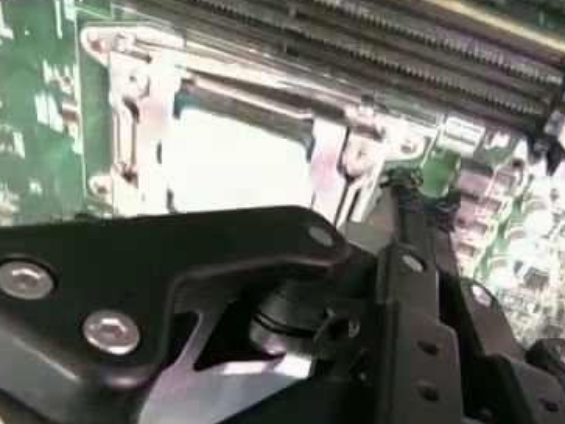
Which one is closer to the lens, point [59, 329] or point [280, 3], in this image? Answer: Point [59, 329].
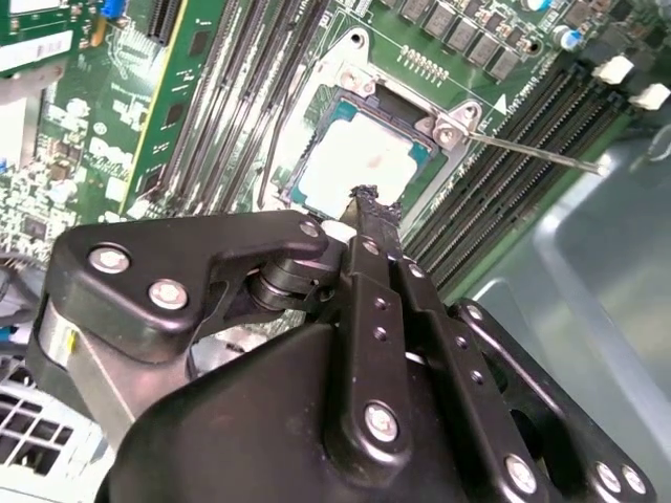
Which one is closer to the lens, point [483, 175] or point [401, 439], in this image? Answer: Point [401, 439].
